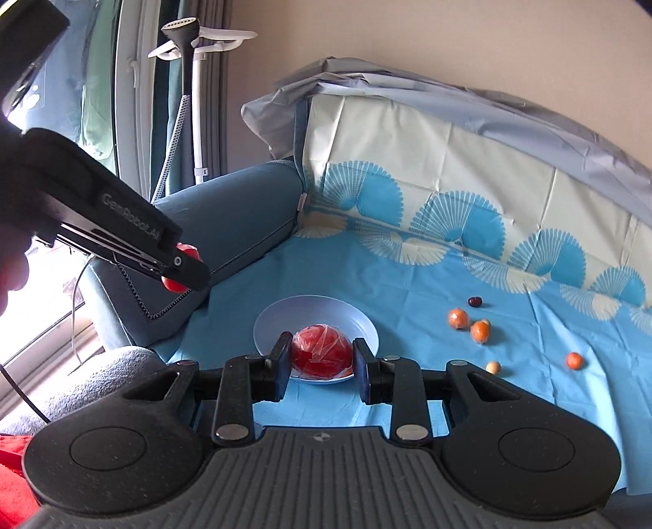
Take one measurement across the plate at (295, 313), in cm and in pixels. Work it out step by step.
Physical span ≈ 19.8 cm
Edge pixels: (254, 324), (373, 325)
Apparent span = √((373 − 254)² + (325 − 324)²) = 119 px
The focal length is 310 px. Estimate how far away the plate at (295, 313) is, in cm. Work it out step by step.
Depth = focal length × physical span ÷ apparent span = 310 × 19.8 ÷ 119 = 51.6 cm
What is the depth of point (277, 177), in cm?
79.7
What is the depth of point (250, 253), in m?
0.680
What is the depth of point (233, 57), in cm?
96.8
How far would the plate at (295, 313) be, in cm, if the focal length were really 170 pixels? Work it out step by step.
Depth = focal length × physical span ÷ apparent span = 170 × 19.8 ÷ 119 = 28.3 cm
